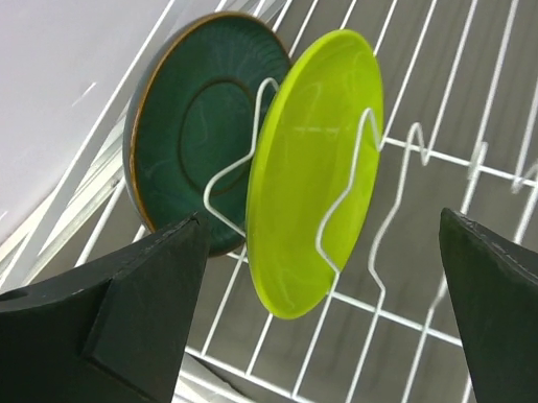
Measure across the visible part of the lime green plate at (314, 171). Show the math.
True size ~ 13.8 cm
Edge pixels: (273, 315), (354, 32)
Apparent size = sqrt((354 - 273)**2 + (315 - 32)**2) = 294 px
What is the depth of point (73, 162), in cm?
33.4
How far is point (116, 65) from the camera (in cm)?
32.1
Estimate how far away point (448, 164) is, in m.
0.290
